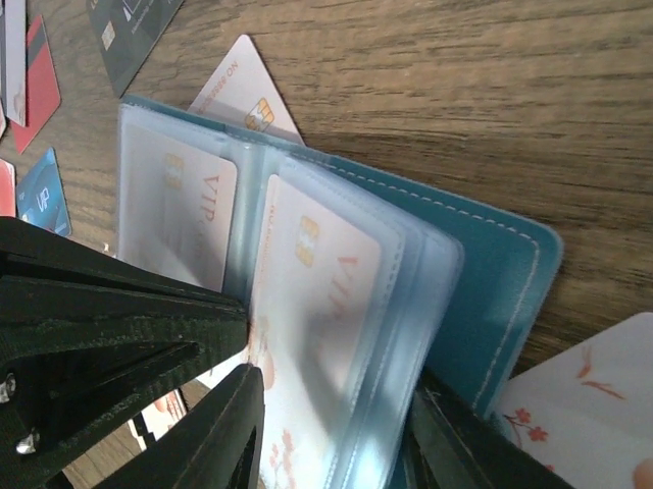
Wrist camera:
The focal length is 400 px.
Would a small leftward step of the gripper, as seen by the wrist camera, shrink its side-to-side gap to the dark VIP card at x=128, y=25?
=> yes
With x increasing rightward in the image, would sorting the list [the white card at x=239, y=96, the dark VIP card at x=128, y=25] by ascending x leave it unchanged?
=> no
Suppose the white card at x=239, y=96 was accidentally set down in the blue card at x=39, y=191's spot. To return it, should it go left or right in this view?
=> right
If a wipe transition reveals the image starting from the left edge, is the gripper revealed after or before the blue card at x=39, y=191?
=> after
